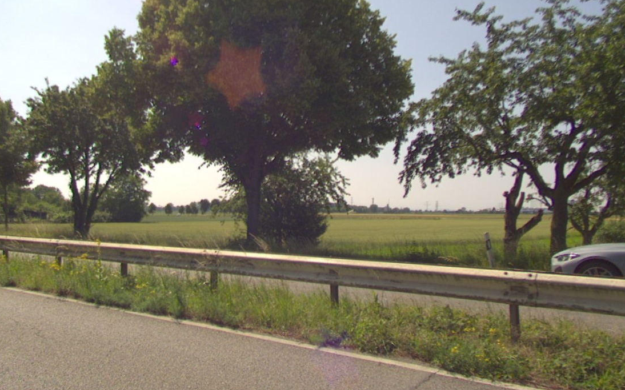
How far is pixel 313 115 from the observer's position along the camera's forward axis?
2623cm

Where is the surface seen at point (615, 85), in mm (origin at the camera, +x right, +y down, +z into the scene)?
(7328, -2632, 15436)

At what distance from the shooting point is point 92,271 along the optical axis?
914 centimetres

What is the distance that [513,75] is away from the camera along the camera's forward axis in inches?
669

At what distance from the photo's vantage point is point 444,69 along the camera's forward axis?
1760 centimetres

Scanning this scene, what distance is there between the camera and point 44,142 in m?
32.1

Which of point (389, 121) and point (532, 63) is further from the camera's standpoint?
point (389, 121)

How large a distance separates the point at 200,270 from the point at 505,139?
43.2ft

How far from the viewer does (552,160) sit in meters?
17.3

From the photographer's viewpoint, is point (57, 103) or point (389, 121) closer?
point (389, 121)

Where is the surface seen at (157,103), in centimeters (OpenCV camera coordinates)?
(-680, -395, 2442)

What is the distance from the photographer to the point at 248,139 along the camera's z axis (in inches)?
958

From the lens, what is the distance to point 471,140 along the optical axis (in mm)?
18786

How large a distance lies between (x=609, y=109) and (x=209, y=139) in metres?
15.2

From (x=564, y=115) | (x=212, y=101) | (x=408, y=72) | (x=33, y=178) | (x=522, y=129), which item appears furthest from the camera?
(x=33, y=178)

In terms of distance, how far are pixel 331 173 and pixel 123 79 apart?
71.1ft

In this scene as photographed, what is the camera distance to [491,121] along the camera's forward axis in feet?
56.9

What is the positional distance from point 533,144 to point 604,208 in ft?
58.6

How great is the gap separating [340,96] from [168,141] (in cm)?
952

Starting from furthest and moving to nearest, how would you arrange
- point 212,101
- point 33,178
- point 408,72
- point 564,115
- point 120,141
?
point 33,178, point 120,141, point 408,72, point 212,101, point 564,115

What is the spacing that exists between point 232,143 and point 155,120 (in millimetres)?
4237

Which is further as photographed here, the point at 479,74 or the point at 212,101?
the point at 212,101

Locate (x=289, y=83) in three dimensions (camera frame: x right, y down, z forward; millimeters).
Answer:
(-850, -3861, 20454)
